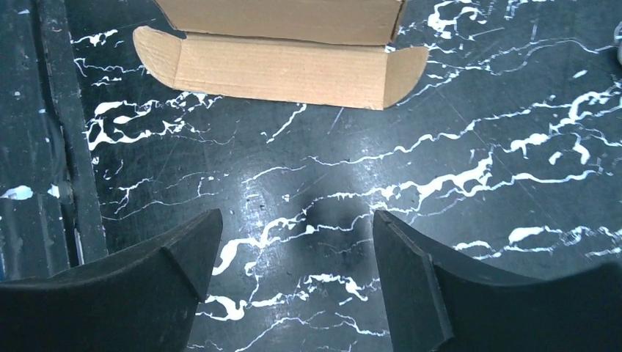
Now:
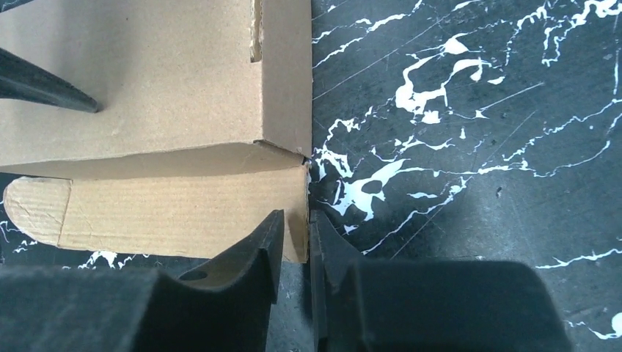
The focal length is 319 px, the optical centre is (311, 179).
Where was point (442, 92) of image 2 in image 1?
[454, 22]
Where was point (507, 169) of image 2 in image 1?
[479, 68]
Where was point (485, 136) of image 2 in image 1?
[472, 50]
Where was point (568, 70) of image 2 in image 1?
[515, 24]
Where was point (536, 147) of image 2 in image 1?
[495, 59]
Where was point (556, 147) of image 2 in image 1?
[503, 61]
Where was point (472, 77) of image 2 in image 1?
[470, 17]
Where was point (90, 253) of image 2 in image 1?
[180, 91]
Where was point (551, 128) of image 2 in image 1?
[503, 51]
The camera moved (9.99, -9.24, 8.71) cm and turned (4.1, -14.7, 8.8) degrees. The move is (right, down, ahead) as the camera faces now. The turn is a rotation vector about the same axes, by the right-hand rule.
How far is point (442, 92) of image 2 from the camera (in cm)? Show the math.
In image 1: (454, 22)
Lens distortion: small
Without the rotation = (454, 22) rotated by (-4.1, 14.7, -8.8) degrees = (530, -1)
Shift in y = -1 - 92 = -93 px
Pixels from centre = -1 - 179 = -180 px
Depth = (focal length × move down - pixels from centre × move ahead) / shift = (319 × (-9.24) - (-180) × 8.71) / (-93) = (-2947.56 - (-1567.8)) / (-93) = -1379.76 / (-93) = 14.8 cm
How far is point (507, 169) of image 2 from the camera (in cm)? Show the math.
In image 1: (479, 68)
Lens distortion: small
Without the rotation = (479, 68) rotated by (-4.1, 14.7, -8.8) degrees = (573, 40)
Shift in y = 40 - 169 = -129 px
Pixels from centre = 40 - 179 = -139 px
Depth = (focal length × move down - pixels from centre × move ahead) / shift = (319 × (-9.24) - (-139) × 8.71) / (-129) = (-2947.56 - (-1210.69)) / (-129) = -1736.87 / (-129) = 13.5 cm
